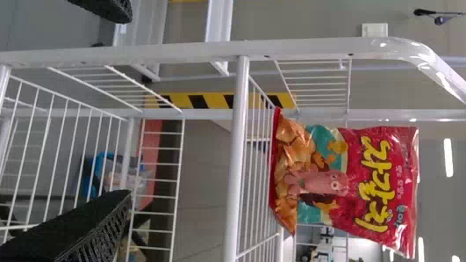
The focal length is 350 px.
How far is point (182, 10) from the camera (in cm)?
189.4
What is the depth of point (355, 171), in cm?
47.4
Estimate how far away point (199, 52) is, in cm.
32.1
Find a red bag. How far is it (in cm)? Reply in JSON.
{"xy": [347, 179], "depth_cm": 46.8}
